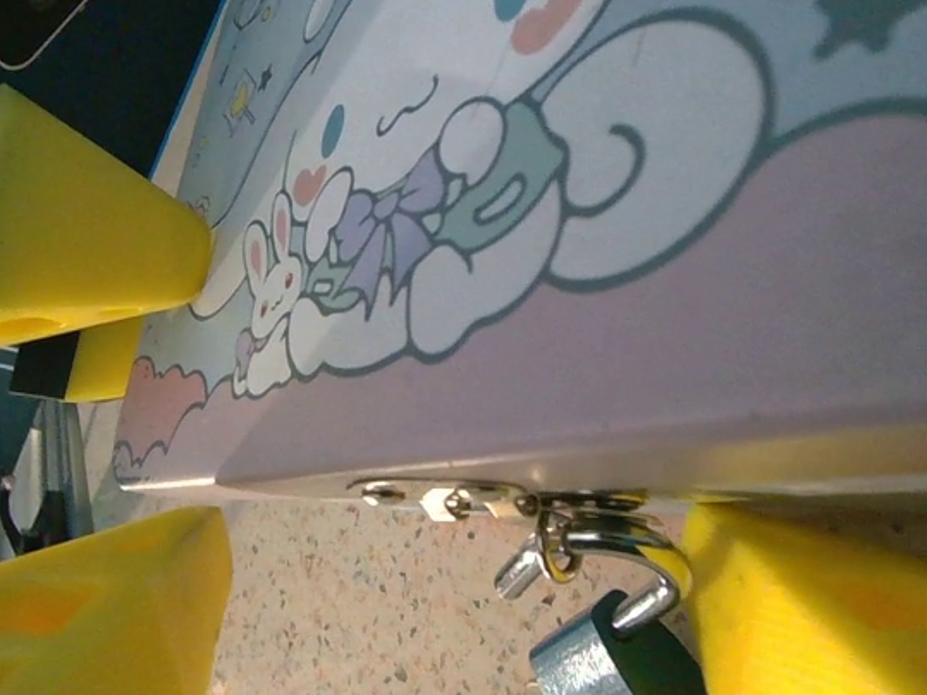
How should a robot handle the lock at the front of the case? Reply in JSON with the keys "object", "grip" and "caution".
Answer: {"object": "padlock", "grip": "pinch the body gently from both sides", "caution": "work the open shackle free of the latch slowly, without yanking or scratching the case"}
To aim at the lavender cartoon tin box @ <716, 214>, where should the TCP go, across and up or down, in m? Answer in a sentence.
Answer: Move 0.015 m to the right and 0.059 m up to align with the lavender cartoon tin box @ <716, 214>.
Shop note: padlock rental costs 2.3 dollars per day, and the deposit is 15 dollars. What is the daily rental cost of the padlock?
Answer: The padlock rental costs 2.3 dollars per day.
State whether the padlock @ <609, 656> appears left or right of the gripper. Tell me briefly.
Answer: My answer: right.
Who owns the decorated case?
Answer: Can't tell from the photo.
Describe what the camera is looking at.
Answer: A pastel box decorated with a white cartoon character and a small bunny takes up most of the view, with a metal latch and an open padlock on its near edge. It sits over a speckled, pinkish-beige surface. Yellow gripper fingers show at the left and along the bottom, and there are some dark items at the far left.
